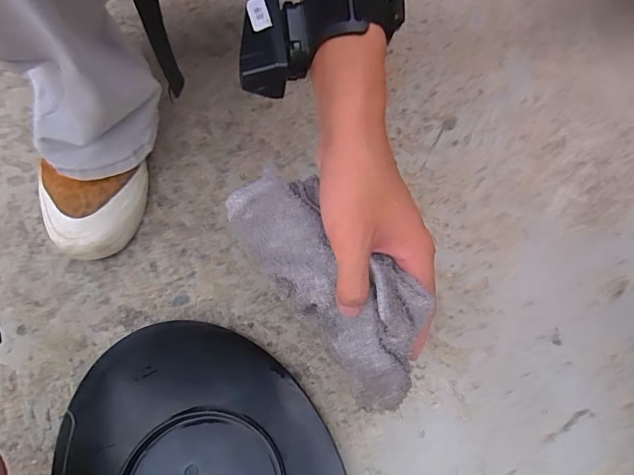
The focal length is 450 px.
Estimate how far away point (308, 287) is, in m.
0.283
